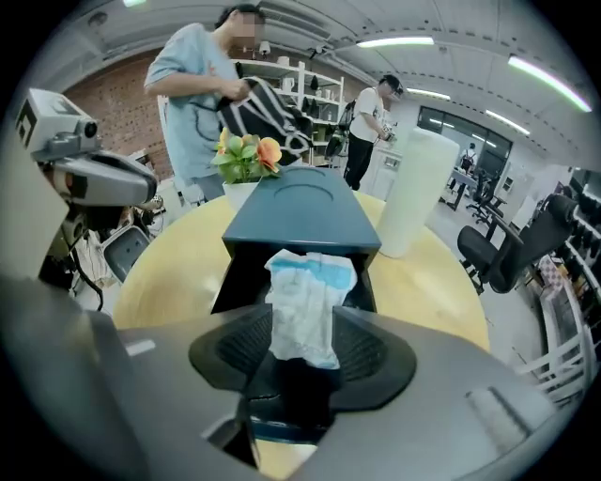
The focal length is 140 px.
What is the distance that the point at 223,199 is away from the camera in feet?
1.037

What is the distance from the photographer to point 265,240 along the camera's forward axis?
0.122 m

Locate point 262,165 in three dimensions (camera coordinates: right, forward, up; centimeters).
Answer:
(-6.2, 19.7, 10.7)

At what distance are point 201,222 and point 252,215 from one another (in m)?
0.181

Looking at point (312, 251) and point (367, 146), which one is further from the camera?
point (367, 146)

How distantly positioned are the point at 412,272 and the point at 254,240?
220 mm

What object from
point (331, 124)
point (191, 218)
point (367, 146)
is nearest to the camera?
point (191, 218)

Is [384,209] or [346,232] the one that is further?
[384,209]

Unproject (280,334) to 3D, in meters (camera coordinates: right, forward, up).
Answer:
(-0.019, 0.101, -0.080)

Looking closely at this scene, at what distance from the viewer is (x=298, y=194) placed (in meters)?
0.188

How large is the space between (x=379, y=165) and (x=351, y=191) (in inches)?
57.81

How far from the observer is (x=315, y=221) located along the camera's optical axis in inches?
5.66

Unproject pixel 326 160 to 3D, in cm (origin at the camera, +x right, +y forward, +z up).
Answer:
(50.2, 285.5, 166.6)

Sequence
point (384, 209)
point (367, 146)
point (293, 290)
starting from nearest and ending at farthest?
1. point (293, 290)
2. point (384, 209)
3. point (367, 146)

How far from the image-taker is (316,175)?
24.9 cm

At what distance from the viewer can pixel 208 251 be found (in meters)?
0.196

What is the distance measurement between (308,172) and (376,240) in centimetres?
19.7

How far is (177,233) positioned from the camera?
0.221 meters

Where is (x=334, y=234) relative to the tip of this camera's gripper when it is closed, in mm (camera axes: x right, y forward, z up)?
(36, 23, 55)

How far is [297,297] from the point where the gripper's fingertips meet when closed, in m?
0.005

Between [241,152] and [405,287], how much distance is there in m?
0.298

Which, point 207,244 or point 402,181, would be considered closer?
point 402,181

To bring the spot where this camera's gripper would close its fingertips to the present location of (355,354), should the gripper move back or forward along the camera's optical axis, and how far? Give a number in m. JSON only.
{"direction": "back", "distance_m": 0.039}

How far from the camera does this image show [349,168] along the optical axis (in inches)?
67.61

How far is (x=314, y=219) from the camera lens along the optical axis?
0.480 ft

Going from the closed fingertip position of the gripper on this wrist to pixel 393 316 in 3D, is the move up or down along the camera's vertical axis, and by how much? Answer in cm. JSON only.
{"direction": "down", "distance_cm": 3.9}

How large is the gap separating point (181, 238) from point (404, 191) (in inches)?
14.03
